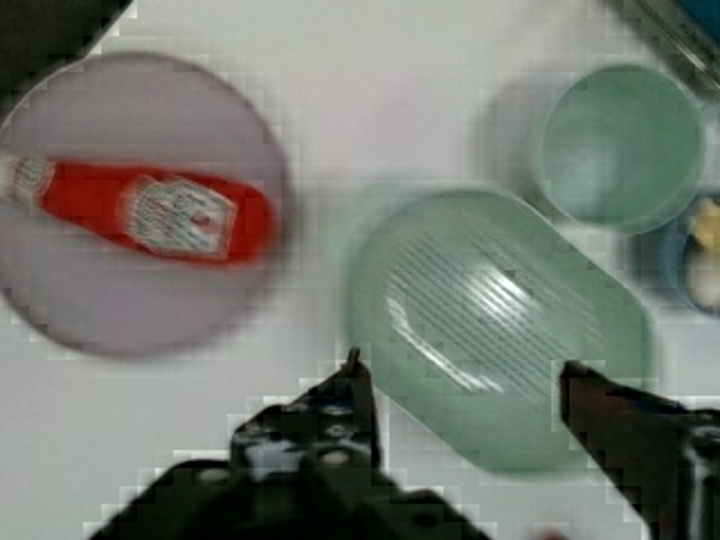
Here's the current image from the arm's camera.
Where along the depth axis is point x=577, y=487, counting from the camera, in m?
~0.585 m
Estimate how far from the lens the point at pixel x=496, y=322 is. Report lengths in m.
~0.548 m
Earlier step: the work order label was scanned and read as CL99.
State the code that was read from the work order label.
The work order label was read as CL99.
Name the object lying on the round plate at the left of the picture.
A red ketchup bottle
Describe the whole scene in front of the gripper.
Several items sit on a white surface, seen from above and slightly blurred. A red bottle with a white label lies on a round greyish plate at the left, with an elongated green dish with ridges near the middle and a round green cup or bowl at the upper right. Part of a blue container with pale yellowish contents shows at the right edge, and the dark gripper fingers reach in from the bottom.
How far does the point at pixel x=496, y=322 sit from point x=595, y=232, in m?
~0.116 m
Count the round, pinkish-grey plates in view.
One
